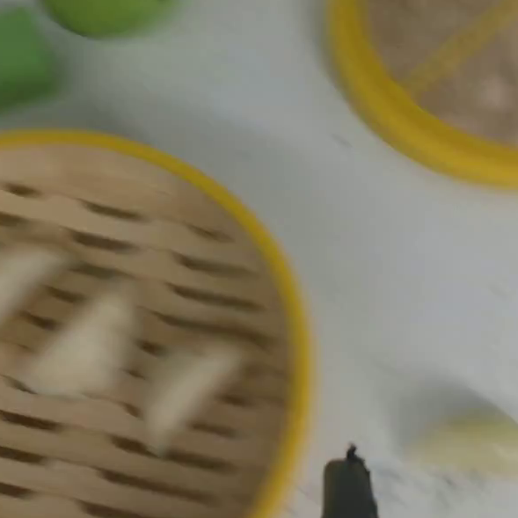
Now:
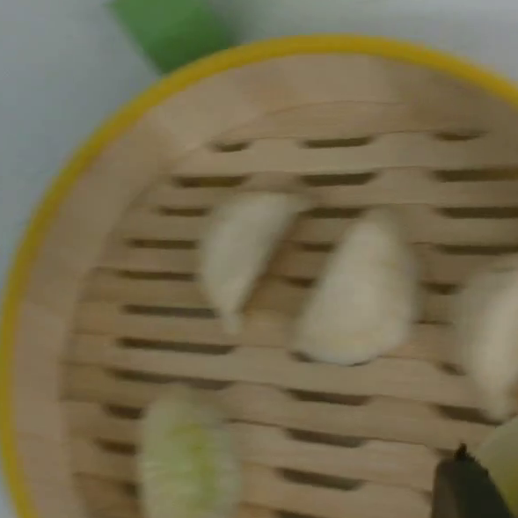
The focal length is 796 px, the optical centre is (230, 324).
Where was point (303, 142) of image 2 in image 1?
[86, 204]
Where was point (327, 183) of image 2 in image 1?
[97, 240]
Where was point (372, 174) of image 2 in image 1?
[131, 246]
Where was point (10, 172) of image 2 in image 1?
out of view
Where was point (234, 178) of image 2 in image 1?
[12, 218]
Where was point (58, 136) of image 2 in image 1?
out of view
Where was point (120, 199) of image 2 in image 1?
out of view
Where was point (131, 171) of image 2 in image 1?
out of view
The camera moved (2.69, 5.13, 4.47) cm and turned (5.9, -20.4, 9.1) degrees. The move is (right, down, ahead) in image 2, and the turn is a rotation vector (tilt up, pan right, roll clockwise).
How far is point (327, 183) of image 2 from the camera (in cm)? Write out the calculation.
In image 1: (97, 240)
Lens distortion: small
Without the rotation = (97, 240) rotated by (-5.9, 20.4, -9.1) degrees = (377, 322)
Parallax in y = 322 - 183 = 139 px
Pixels from centre = 322 - 324 = -2 px
Depth = (focal length * move down - pixels from centre * move ahead) / parallax = (796 * 5.13 - (-2) * 4.47) / 139 = (4083.48 - (-8.94)) / 139 = 4092.42 / 139 = 29.4 cm
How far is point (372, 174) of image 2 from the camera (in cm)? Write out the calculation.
In image 1: (131, 246)
Lens distortion: small
Without the rotation = (131, 246) rotated by (-5.9, 20.4, -9.1) degrees = (412, 322)
Parallax in y = 322 - 174 = 148 px
Pixels from centre = 322 - 324 = -2 px
Depth = (focal length * move down - pixels from centre * move ahead) / parallax = (796 * 5.13 - (-2) * 4.47) / 148 = (4083.48 - (-8.94)) / 148 = 4092.42 / 148 = 27.7 cm
